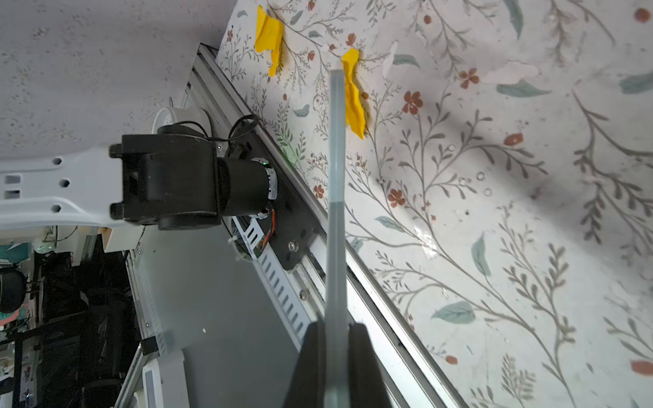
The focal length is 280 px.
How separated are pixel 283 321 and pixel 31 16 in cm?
49.5

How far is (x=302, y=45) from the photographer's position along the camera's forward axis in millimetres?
321

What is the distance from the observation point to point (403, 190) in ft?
0.785

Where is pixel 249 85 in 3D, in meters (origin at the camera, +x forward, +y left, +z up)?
(0.394, 0.107, 0.157)

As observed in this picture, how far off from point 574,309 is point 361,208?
16.3 cm

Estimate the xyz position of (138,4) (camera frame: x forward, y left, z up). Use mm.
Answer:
(418, 284, 283)

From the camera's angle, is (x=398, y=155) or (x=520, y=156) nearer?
(x=520, y=156)

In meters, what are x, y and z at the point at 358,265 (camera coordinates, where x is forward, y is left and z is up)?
(0.273, -0.032, -0.054)

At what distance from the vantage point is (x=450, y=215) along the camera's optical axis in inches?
8.43

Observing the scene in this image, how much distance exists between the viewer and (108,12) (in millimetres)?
408

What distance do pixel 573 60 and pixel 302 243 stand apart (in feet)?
0.854

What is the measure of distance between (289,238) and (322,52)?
0.643 feet

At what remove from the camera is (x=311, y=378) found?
0.237 ft

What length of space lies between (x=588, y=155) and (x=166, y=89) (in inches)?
23.81

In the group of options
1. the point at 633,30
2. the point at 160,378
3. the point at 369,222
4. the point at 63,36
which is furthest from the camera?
the point at 160,378

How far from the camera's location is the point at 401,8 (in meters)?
0.236

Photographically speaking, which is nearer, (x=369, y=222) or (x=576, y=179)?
(x=576, y=179)

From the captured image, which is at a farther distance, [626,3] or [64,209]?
[64,209]

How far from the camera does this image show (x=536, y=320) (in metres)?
0.180

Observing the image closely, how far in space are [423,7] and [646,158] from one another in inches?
7.02

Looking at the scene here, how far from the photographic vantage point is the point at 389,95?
24.6 cm

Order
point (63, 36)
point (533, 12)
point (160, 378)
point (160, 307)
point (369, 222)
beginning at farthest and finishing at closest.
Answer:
point (160, 307) → point (160, 378) → point (63, 36) → point (369, 222) → point (533, 12)

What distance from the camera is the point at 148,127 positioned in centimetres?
55.2
